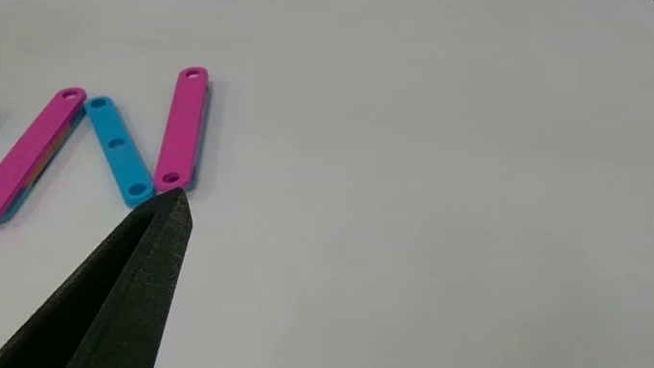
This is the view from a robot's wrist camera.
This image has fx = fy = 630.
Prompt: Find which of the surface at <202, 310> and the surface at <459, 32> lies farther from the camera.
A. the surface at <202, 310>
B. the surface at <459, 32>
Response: B

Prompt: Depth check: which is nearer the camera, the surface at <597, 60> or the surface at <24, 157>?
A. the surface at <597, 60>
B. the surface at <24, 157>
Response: B

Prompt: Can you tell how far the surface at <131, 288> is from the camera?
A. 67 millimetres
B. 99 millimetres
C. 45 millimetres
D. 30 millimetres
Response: B

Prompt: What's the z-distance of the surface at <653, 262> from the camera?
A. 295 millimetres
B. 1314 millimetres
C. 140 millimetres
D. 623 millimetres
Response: A

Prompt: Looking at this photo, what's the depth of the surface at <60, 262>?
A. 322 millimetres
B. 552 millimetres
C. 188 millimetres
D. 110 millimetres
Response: A

